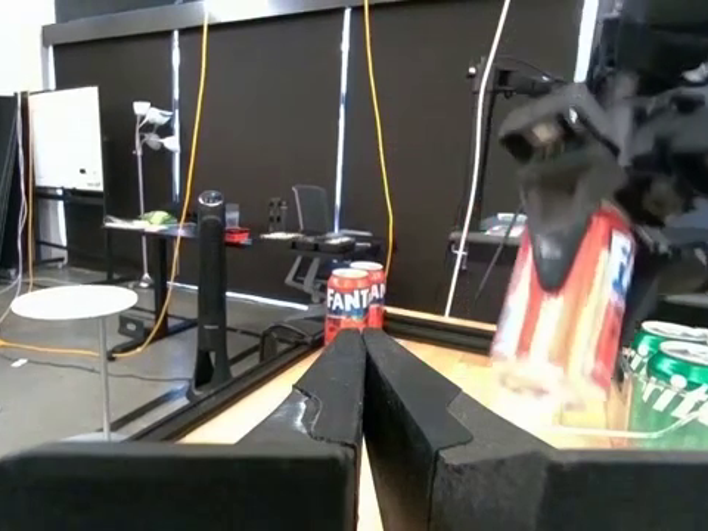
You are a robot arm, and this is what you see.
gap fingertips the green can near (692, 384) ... 41.0cm
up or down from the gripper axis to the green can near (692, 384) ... down
